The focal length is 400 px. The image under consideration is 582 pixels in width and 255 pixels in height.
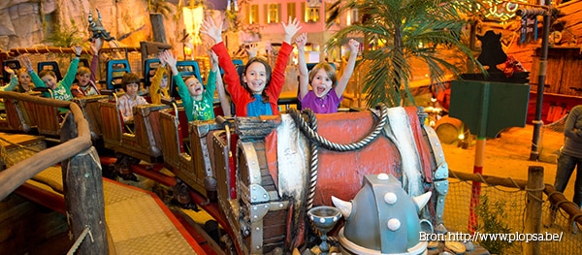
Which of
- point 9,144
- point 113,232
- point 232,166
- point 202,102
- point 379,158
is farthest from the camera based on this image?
point 9,144

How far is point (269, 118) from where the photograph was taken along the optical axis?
219 centimetres

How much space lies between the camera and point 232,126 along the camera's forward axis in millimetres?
2914

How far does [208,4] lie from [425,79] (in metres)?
19.2

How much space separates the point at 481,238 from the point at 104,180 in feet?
13.8

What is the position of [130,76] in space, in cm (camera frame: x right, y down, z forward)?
(-208, -67, 516)

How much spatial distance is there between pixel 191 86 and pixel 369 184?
2811 millimetres

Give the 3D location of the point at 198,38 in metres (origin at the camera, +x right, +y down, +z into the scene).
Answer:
(-5.38, -5.18, 23.09)

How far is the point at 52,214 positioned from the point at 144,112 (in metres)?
1.89

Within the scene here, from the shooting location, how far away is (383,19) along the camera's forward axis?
4266mm

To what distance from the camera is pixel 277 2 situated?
89.2 ft

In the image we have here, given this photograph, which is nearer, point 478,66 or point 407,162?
point 407,162

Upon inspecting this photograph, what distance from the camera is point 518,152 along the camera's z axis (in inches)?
327

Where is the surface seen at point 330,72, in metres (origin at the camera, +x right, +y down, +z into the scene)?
(0.33, -0.46, 3.30)

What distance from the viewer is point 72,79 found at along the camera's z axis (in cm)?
588

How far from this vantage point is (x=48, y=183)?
4.23 m

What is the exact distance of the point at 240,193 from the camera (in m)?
2.28

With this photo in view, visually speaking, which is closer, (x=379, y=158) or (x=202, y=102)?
(x=379, y=158)

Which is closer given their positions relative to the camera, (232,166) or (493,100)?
(232,166)

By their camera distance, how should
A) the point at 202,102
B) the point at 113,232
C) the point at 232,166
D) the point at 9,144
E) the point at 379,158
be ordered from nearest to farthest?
the point at 379,158, the point at 232,166, the point at 113,232, the point at 202,102, the point at 9,144

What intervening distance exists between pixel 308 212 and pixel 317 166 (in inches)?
12.9

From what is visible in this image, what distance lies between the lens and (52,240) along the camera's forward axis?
16.5 ft

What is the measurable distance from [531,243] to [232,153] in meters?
2.91
